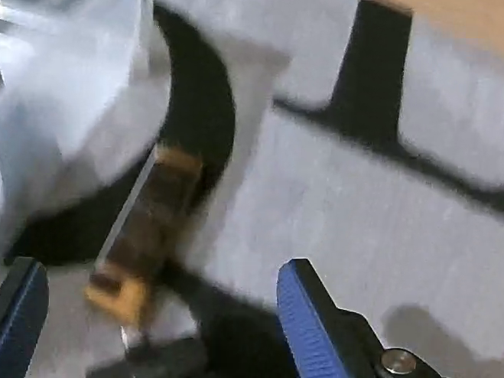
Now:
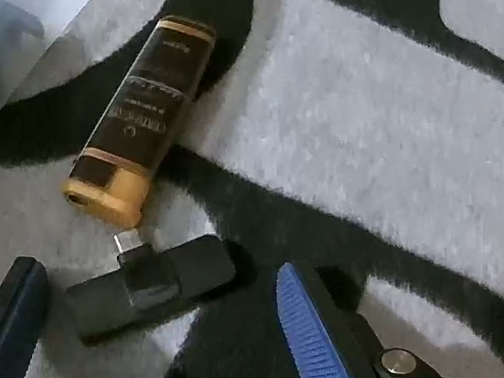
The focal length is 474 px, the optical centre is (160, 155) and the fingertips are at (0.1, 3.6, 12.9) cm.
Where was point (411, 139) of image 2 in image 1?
[360, 248]
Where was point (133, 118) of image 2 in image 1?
[134, 235]
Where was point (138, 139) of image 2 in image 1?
[139, 258]
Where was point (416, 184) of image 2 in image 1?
[359, 288]
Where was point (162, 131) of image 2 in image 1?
[158, 246]
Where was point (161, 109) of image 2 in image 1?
[157, 233]
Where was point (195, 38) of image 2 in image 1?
[184, 170]
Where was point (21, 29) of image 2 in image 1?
[41, 149]
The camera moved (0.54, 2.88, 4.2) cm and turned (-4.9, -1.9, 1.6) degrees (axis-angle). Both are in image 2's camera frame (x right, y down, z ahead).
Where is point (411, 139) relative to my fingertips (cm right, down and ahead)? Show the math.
Match in image 1: (360, 248)
Lens distortion: too large to triangulate
Depth ≈ 15.1 cm
Right of the camera ≈ 8.9 cm
Down from the camera ≈ -0.5 cm
From the fingertips = (right, down, depth) - fingertips = (8.9, -0.5, 15.1) - (0.1, 3.6, 12.9) = (8.8, -4.1, 2.2) cm
Would closing now pinch that exact spot? no
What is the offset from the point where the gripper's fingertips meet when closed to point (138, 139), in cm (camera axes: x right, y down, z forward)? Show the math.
Match in image 1: (139, 258)
Lens distortion: small
With the camera's turn undone = (139, 258) rotated by (4.9, 1.9, -1.6) degrees = (157, 216)
Parallax in y = 216 - 139 = 77 px
Pixels from centre = 216 - 155 = 61 px
Depth = (focal length * move down - pixels from centre * move ahead) / parallax = (474 * 2.88 - 61 * 4.2) / 77 = (1365.12 - 256.2) / 77 = 1108.92 / 77 = 14.4 cm
Right of the camera = (x - centre x) * depth / focal length = (138 - 160) * 14.4 / 474 = -0.7 cm
Down from the camera = (y - centre y) * depth / focal length = (139 - 155) * 14.4 / 474 = -0.5 cm
From the fingertips = (right, down, depth) - fingertips = (-0.7, -0.5, 14.4) - (0.1, 3.6, 12.9) = (-0.8, -4.1, 1.5) cm
Would closing now pinch that exact spot? no
